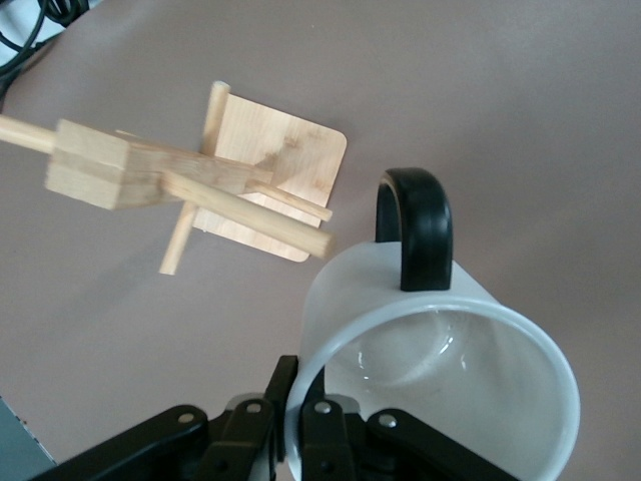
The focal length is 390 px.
Is the spot at (252, 105) nearer the camera than the spot at (385, 434) is? Answer yes or no.
no
Give the pixel coordinates of the cup. Write 'null' for anything that's not in the picture.
(440, 372)
What distance is the rack peg at (251, 212) from the camera at? Write 'null' for anything that's not in the picture.
about 14.6 cm
